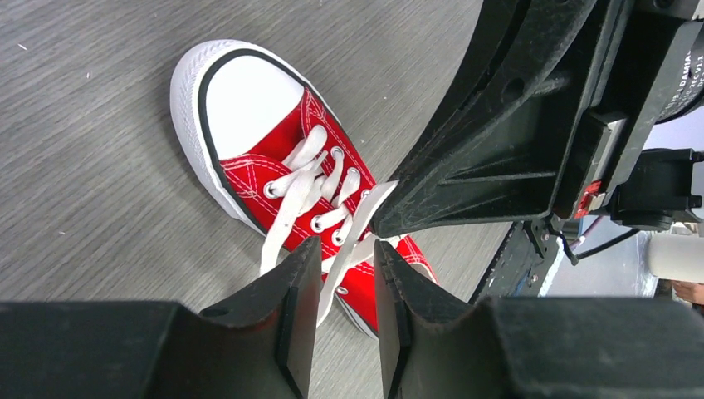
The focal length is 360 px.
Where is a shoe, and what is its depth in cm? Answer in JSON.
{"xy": [280, 166], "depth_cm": 18.9}
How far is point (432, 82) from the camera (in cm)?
33.3
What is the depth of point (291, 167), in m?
0.197
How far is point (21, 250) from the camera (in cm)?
16.1
